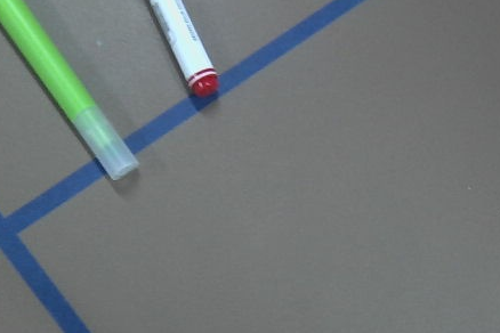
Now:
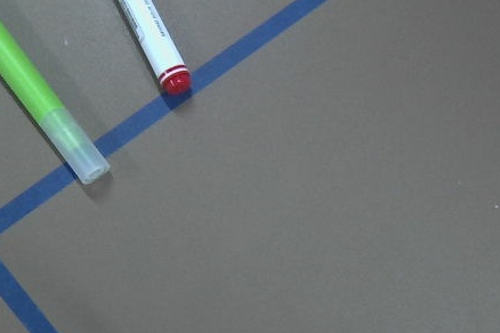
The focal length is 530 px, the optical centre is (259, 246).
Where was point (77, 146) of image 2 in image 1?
[107, 143]
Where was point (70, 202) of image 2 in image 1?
[98, 197]
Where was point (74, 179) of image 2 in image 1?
[103, 175]
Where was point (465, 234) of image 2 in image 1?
[472, 238]
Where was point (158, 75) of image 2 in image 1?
[187, 78]
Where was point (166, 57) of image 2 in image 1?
[195, 60]
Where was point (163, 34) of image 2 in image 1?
[194, 39]
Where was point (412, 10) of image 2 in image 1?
[427, 24]
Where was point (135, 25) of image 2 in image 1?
[167, 29]
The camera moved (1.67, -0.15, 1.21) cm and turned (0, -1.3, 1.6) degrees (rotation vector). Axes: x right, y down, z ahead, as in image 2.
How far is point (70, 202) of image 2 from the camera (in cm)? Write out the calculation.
Match in image 1: (98, 197)
Lens distortion: small
With the camera's turn undone = (98, 197) rotated by (0, 1.3, -1.6) degrees = (110, 202)
Disparity in x = 110 − 70 = 40 px
Pixels from centre = 110 − 259 = -149 px
Depth = (focal length × move right − pixels from centre × move ahead) / disparity = (530 × 1.67 − (-149) × 1.21) / 40 = (885.1 − (-180.29)) / 40 = 1065.39 / 40 = 26.6 cm
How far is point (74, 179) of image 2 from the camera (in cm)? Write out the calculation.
Match in image 1: (103, 175)
Lens distortion: small
With the camera's turn undone = (103, 175) rotated by (0, 1.3, -1.6) degrees = (114, 180)
Disparity in x = 114 − 74 = 40 px
Pixels from centre = 114 − 259 = -145 px
Depth = (focal length × move right − pixels from centre × move ahead) / disparity = (530 × 1.67 − (-145) × 1.21) / 40 = (885.1 − (-175.45)) / 40 = 1060.55 / 40 = 26.5 cm
